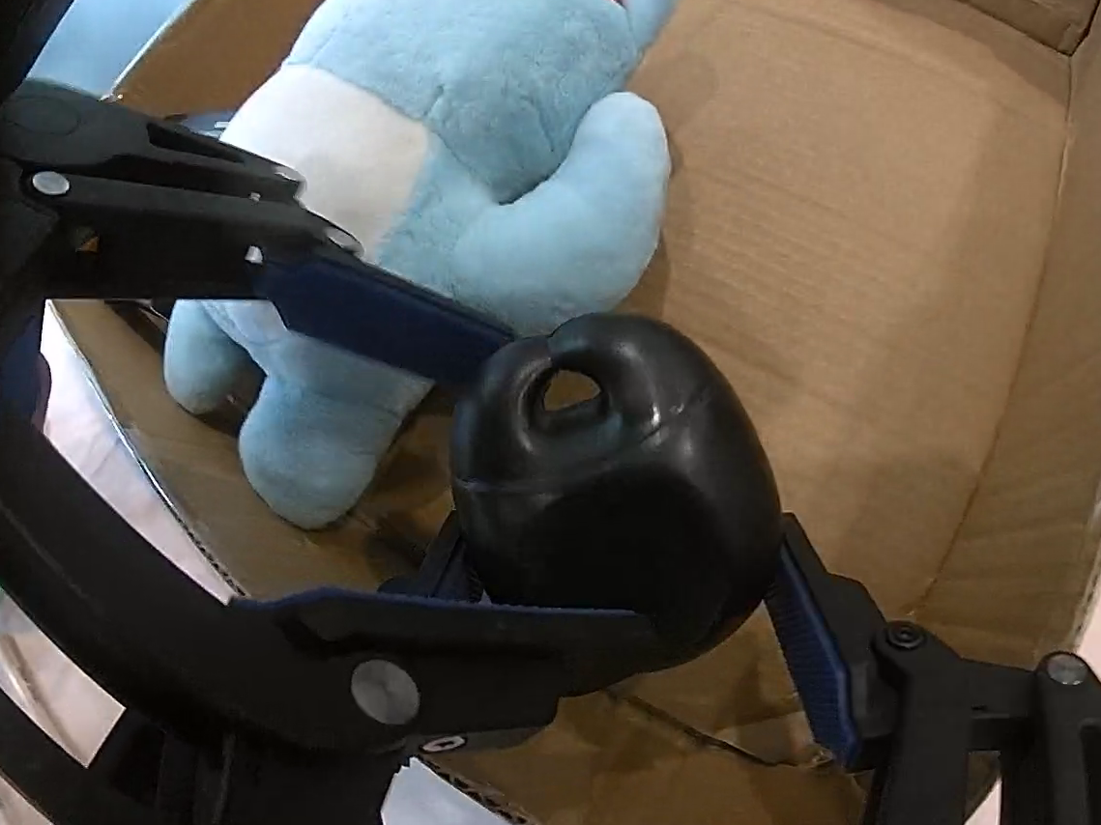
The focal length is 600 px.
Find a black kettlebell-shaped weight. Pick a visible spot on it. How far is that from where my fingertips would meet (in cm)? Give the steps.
Where the fingertips would meet: at (623, 525), depth ≈ 12.9 cm
Black kettlebell-shaped weight: at (635, 497), depth ≈ 9.0 cm
Ahead = object depth - fingertip depth = 9.0 - 12.9 = -3.9 cm
Right of the fingertips ≈ 0.2 cm
Down from the fingertips ≈ -1.6 cm
Total distance = √(ahead² + right² + down²) = √((-3.9)² + 0.2² + (-1.6)²) = 4.2 cm
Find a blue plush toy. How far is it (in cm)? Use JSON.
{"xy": [453, 113], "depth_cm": 15.0}
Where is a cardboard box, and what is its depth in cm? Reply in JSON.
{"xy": [904, 78], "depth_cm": 21.8}
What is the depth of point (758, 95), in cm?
22.7
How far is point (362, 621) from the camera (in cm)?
5.0
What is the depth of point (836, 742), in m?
0.066
